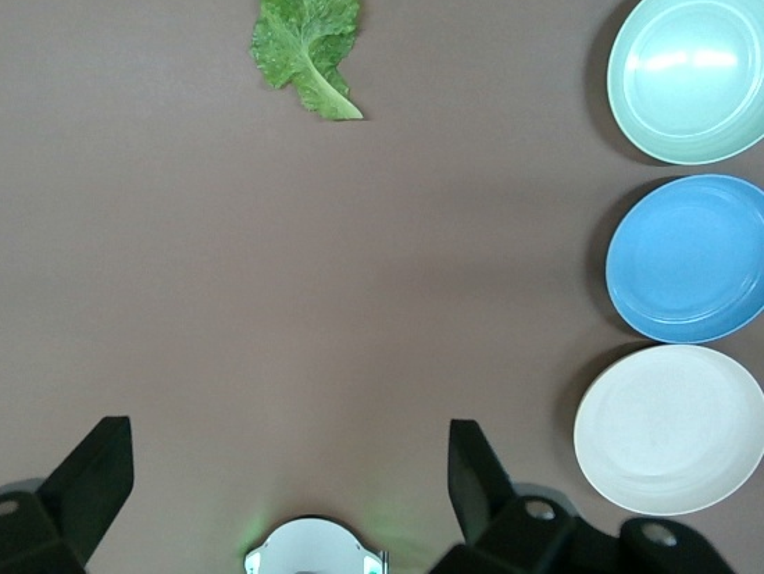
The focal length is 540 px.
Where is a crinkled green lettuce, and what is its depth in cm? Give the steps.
Location: (306, 28)
Edges: (251, 45), (353, 43)
Span in the image = √((353 − 251)² + (45 − 43)²) = 102 px
Physical span ≈ 11.2 cm
Depth = focal length × physical span ÷ span in the image = 540 × 11.2 ÷ 102 = 59.3 cm
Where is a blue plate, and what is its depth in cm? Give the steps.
Location: (685, 257)
Edges: (684, 178), (684, 342)
Span in the image = 342 − 178 = 164 px
Physical span ≈ 19.5 cm
Depth = focal length × physical span ÷ span in the image = 540 × 19.5 ÷ 164 = 64.2 cm
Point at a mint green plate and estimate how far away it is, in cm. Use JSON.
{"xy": [685, 74], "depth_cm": 57.1}
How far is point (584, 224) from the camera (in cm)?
62.3
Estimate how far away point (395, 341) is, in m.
0.668
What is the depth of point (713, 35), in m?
0.560
